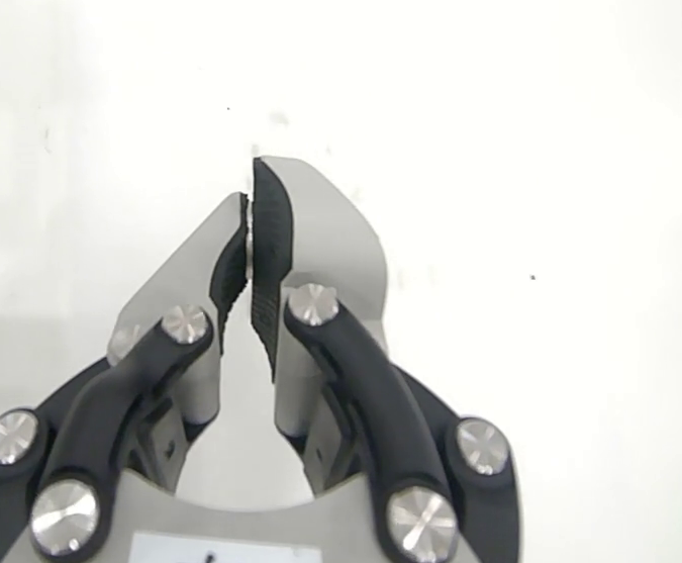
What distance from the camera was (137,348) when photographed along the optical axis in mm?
83

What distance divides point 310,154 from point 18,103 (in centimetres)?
10.3

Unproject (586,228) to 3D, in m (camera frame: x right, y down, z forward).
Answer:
(0.096, -0.022, 0.213)

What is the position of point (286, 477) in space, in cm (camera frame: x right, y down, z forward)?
(-1.6, 5.9, 15.9)

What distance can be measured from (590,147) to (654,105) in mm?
48

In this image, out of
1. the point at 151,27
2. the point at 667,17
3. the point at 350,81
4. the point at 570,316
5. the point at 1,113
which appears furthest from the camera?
the point at 667,17

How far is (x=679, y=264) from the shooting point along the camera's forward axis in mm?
229

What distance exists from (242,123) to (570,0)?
17.1 cm

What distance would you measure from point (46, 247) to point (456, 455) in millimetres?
125

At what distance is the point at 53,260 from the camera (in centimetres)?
13.7

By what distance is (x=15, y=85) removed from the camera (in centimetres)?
13.6

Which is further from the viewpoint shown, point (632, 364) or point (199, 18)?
point (632, 364)

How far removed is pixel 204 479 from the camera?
15.0 centimetres

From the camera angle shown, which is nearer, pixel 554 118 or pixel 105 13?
pixel 105 13

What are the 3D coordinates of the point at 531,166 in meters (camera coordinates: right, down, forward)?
(0.076, -0.047, 0.207)

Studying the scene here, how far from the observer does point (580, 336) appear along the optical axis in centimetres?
20.5

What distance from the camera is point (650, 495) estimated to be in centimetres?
21.0

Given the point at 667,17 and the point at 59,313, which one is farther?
the point at 667,17

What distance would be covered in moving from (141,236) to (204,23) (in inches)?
3.29

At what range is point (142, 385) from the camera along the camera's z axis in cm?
7.7

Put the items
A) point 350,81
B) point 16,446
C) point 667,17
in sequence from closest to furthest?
point 16,446 → point 350,81 → point 667,17

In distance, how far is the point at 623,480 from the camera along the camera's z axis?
206 millimetres
